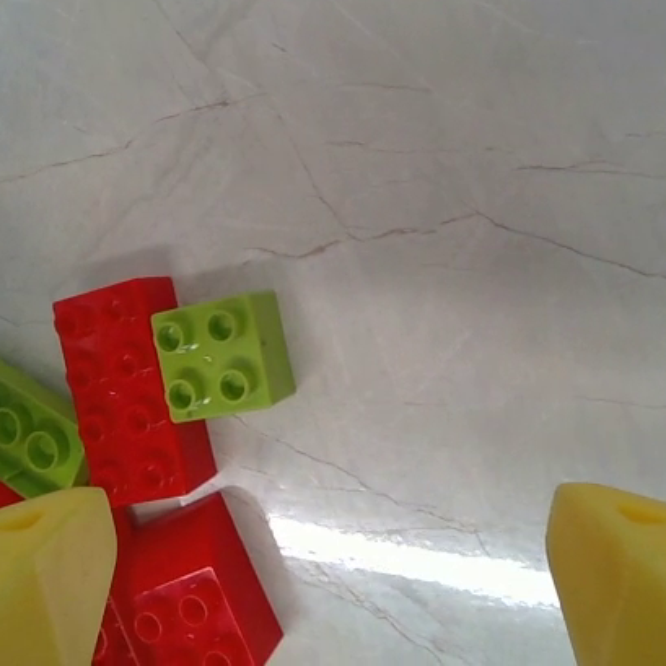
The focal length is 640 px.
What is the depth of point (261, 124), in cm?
19.1
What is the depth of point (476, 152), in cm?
17.2
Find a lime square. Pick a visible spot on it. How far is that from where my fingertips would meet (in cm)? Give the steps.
Where the fingertips would meet: at (328, 518), depth ≈ 9.3 cm
Lime square: at (225, 355), depth ≈ 17.5 cm
Ahead = object depth − fingertip depth = 17.5 − 9.3 = 8.2 cm
Right of the fingertips ≈ -2.7 cm
Down from the fingertips ≈ -1.4 cm
Distance = √(ahead² + right² + down²) = √(8.2² + (-2.7)² + (-1.4)²) = 8.7 cm
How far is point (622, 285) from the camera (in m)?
0.16
